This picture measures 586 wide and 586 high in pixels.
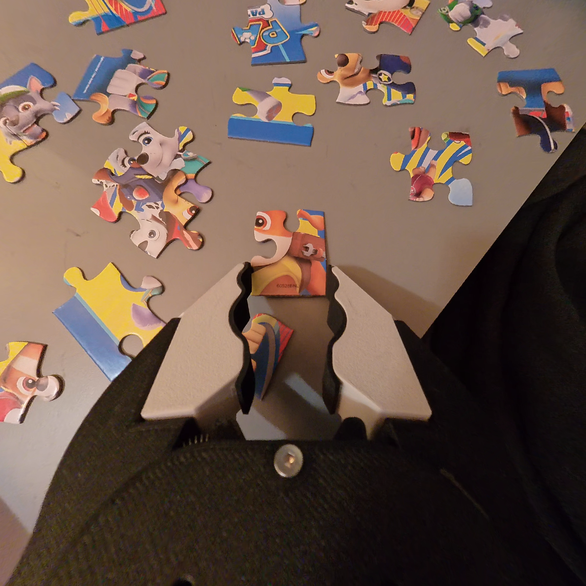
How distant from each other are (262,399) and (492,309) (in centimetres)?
15.9

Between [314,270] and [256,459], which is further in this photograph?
[314,270]

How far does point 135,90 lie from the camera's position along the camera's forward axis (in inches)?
7.19

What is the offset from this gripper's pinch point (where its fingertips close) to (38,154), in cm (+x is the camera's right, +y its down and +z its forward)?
(-17.8, -8.2, 1.9)

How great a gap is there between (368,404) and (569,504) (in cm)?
16.0

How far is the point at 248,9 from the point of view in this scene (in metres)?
0.200

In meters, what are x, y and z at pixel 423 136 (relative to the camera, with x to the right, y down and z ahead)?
(0.095, -0.114, 0.179)

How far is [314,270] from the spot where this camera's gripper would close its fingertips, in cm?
1.5

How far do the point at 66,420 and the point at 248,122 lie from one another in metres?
0.222

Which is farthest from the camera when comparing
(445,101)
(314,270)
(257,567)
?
(445,101)

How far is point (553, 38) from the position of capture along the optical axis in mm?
199

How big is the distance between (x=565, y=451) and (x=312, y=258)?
0.562ft

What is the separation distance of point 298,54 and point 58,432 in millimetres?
301

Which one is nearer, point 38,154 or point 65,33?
point 38,154

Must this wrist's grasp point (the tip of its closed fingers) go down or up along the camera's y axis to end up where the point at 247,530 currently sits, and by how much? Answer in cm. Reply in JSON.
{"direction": "down", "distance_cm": 5.4}

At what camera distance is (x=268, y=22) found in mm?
197

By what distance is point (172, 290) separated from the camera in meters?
0.155

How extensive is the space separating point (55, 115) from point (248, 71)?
0.143 meters

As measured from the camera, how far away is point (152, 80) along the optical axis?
0.604 feet

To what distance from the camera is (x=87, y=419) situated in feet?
0.202

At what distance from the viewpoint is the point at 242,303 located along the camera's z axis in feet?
0.345

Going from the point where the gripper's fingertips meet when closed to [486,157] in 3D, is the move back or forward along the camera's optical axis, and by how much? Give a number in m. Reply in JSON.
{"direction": "forward", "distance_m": 0.024}

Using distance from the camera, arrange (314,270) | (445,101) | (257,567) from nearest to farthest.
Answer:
(257,567) → (314,270) → (445,101)

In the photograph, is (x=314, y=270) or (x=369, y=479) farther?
(x=314, y=270)

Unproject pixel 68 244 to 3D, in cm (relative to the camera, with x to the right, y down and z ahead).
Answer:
(-14.5, -3.1, 15.9)

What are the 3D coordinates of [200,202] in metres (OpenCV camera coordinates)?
(-0.063, -0.061, 0.166)

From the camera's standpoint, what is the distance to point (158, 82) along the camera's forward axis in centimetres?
18.4
